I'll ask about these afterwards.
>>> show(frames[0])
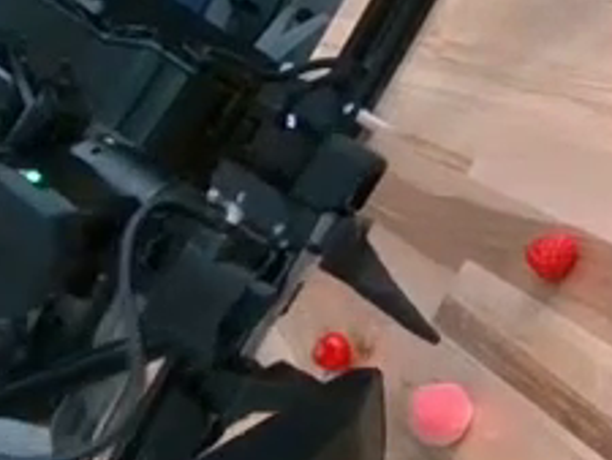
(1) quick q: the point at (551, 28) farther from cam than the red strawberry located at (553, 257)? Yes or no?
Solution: yes
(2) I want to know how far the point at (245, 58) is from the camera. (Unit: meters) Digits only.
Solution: 0.696
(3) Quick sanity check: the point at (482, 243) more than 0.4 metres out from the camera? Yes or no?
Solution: yes
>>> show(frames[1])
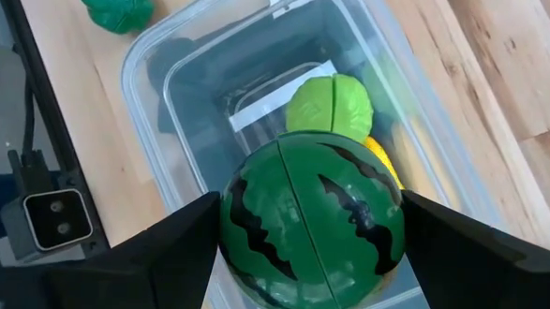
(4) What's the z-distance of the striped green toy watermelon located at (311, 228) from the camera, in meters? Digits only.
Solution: 0.078
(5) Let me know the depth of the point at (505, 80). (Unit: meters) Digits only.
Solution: 0.181
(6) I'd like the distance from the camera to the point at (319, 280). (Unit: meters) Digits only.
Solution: 0.078
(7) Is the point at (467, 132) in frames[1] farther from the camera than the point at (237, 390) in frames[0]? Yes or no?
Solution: no
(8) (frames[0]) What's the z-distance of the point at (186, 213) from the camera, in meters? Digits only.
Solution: 0.412
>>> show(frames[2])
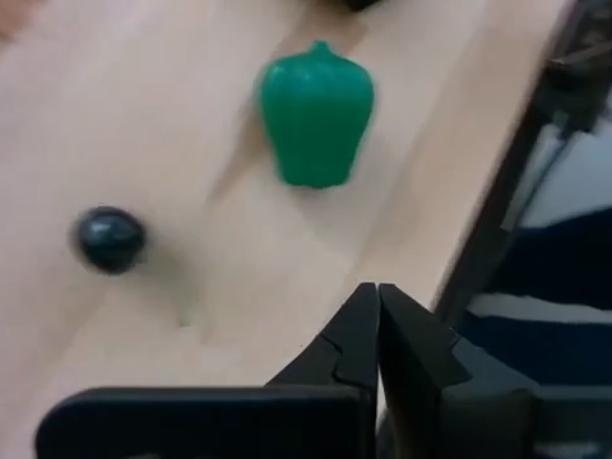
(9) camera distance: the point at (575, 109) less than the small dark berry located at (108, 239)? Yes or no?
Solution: no
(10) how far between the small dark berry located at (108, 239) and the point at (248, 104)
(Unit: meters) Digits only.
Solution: 0.082
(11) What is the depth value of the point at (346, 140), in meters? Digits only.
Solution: 0.160
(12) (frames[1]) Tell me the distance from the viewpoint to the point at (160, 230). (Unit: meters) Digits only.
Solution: 0.076
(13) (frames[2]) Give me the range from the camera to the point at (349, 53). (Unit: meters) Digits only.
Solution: 0.200
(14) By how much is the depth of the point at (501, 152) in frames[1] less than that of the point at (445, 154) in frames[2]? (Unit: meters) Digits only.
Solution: 0.036
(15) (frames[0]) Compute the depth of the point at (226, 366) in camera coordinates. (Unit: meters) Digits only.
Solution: 0.446
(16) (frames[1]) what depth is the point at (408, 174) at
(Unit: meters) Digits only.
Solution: 0.192
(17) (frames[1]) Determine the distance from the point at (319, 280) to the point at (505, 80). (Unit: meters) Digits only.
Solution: 0.184
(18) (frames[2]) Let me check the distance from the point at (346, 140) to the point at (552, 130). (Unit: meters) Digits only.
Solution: 0.158
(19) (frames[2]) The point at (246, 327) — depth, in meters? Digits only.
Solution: 0.188
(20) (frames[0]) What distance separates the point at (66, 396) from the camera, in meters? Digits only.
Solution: 0.698
